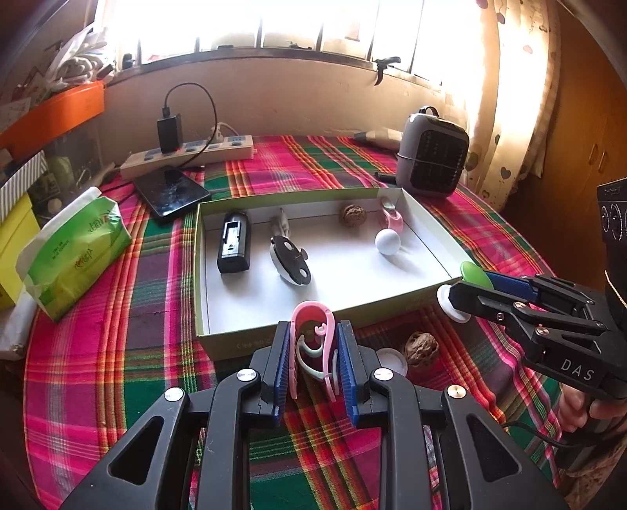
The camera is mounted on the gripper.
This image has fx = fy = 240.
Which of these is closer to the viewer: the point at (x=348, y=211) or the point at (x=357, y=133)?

point at (x=348, y=211)

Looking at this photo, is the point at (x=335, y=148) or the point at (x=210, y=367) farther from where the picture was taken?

point at (x=335, y=148)

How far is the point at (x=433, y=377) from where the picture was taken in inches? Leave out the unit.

6.0

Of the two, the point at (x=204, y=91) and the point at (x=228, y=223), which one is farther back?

point at (x=204, y=91)

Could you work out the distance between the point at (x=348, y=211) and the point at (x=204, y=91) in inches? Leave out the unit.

17.7

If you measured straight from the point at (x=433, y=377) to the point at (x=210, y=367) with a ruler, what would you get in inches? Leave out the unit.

6.4

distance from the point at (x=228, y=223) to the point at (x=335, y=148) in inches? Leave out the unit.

14.0

